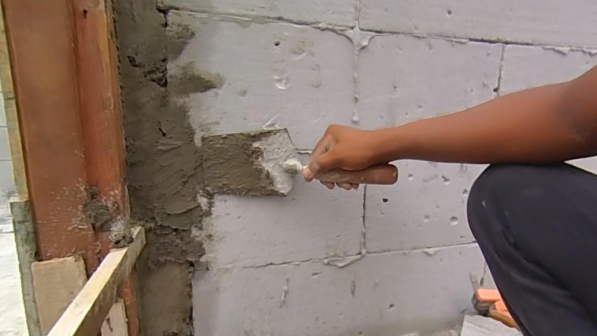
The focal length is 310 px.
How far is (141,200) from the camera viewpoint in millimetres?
481

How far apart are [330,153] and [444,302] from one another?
0.49 metres

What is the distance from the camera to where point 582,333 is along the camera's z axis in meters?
0.30

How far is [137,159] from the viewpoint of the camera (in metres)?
0.47

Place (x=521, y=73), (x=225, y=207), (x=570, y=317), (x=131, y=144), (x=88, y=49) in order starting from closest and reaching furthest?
(x=570, y=317) → (x=88, y=49) → (x=131, y=144) → (x=225, y=207) → (x=521, y=73)

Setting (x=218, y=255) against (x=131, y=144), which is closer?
(x=131, y=144)

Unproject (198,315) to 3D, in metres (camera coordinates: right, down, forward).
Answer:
(-0.172, 0.252, 0.534)

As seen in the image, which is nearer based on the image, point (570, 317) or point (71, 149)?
point (570, 317)

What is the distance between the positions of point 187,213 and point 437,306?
21.96 inches

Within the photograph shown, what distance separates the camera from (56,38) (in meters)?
0.38

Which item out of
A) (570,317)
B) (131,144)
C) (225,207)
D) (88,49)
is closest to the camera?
(570,317)

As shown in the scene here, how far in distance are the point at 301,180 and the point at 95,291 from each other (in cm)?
32.7

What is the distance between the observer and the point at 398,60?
0.55 meters

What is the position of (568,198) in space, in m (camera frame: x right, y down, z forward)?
(0.266, 0.030, 0.308)

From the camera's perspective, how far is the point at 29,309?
41.2cm

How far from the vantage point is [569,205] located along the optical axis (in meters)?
0.31

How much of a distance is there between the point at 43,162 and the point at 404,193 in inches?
22.15

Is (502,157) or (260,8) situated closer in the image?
(502,157)

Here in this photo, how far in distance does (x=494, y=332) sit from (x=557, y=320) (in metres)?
0.36

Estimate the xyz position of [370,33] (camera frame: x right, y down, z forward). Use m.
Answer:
(0.121, -0.227, 0.525)

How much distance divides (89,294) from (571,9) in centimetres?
94.4

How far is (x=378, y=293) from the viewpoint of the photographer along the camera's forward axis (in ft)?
2.05

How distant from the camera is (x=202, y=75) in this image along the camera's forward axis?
0.47 m
